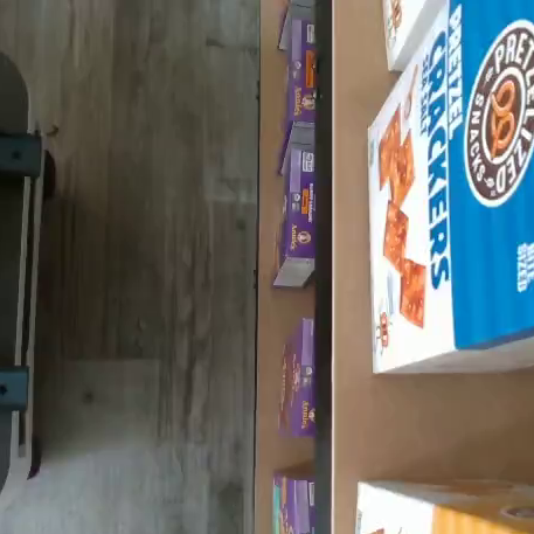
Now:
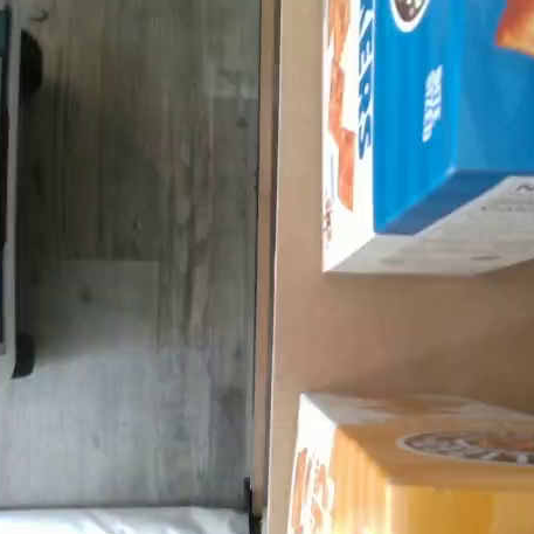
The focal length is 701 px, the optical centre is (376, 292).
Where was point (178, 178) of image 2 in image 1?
[179, 279]
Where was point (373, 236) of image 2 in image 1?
[451, 350]
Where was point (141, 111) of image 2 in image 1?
[146, 218]
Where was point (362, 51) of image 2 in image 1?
[434, 207]
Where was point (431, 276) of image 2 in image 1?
[465, 374]
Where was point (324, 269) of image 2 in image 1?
[375, 371]
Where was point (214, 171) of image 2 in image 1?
[214, 271]
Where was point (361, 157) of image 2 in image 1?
[436, 287]
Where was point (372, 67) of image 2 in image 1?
[447, 222]
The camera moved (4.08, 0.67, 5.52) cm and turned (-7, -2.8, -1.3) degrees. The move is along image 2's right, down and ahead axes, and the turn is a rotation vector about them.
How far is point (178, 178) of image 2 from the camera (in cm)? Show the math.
In image 1: (179, 279)
Lens distortion: small
With the camera's turn undone = (179, 279) rotated by (7, 2.8, 1.3) degrees = (215, 189)
Parallax in x = 215 - 178 = 37 px
Pixels from centre = 215 - 376 = -161 px
Depth = (focal length * move right - pixels from centre * move ahead) / parallax = (701 * 4.08 - (-161) * 5.52) / 37 = (2860.08 - (-888.72)) / 37 = 3748.8 / 37 = 101.3 cm
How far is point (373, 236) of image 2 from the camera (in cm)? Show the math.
In image 1: (451, 350)
Lens distortion: small
With the camera's turn undone = (451, 350) rotated by (7, 2.8, 1.3) degrees = (485, 266)
Parallax in x = 485 - 373 = 112 px
Pixels from centre = 485 - 376 = 109 px
Depth = (focal length * move right - pixels from centre * move ahead) / parallax = (701 * 4.08 - 109 * 5.52) / 112 = (2860.08 - 601.68) / 112 = 2258.4 / 112 = 20.2 cm
